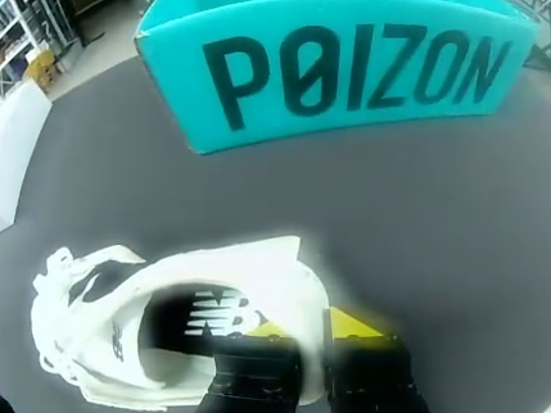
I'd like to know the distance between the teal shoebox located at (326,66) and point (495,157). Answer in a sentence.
In the real scene, the teal shoebox located at (326,66) and point (495,157) are separated by 0.234m, point to point.
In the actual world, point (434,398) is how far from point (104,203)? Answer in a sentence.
The straight-line distance between point (434,398) and point (104,203) is 0.405m.
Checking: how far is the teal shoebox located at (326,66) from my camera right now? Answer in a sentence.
The teal shoebox located at (326,66) is at a depth of 0.207m.
